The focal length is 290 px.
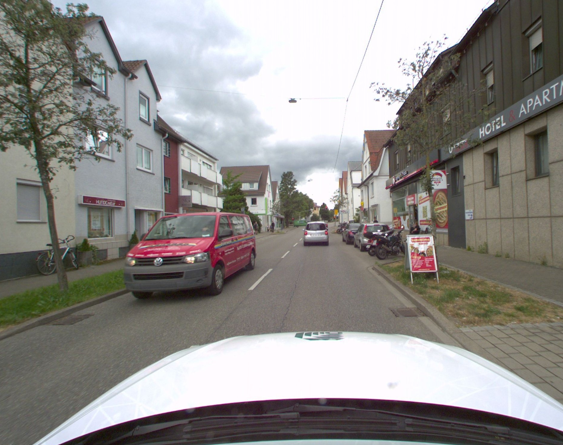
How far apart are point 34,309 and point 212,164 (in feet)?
101

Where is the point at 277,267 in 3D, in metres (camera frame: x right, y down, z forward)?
(-0.06, 1.53, 10.12)

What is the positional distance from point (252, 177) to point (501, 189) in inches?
1892

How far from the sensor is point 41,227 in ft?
35.6

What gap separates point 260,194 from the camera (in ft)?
174

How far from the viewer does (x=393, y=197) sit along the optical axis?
23.6 meters

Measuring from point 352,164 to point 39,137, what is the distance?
5054cm

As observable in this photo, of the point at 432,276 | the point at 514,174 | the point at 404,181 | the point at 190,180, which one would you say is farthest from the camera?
the point at 190,180

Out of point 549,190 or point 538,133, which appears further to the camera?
point 538,133

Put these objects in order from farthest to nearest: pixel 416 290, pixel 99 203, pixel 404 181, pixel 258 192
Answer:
pixel 258 192 > pixel 404 181 > pixel 99 203 > pixel 416 290

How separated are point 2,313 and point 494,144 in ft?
44.9

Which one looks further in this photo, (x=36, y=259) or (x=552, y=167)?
(x=36, y=259)

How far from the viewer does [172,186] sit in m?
20.6

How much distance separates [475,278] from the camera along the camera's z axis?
6.55 m

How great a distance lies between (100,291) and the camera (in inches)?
290

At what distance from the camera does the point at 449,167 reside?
42.6 ft

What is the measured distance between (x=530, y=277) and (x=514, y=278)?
0.40m

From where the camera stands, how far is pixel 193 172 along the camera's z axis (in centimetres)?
2747

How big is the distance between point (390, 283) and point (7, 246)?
11177 millimetres

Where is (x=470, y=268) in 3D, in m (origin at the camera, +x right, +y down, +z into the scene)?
(5.35, 1.30, 7.66)

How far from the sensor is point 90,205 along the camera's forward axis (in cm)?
1343

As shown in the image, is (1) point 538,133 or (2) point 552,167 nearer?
(2) point 552,167

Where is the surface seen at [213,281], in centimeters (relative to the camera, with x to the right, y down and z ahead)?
(-148, 132, 684)
